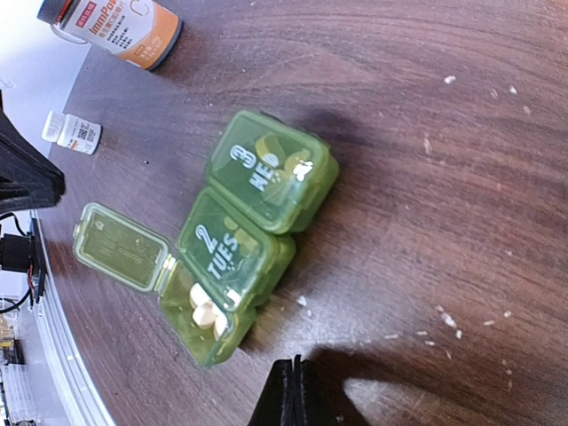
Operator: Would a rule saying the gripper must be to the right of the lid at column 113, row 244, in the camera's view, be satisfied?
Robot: yes
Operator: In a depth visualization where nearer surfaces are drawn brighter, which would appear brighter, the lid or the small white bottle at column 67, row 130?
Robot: the lid
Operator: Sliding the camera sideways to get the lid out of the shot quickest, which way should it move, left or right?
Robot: right
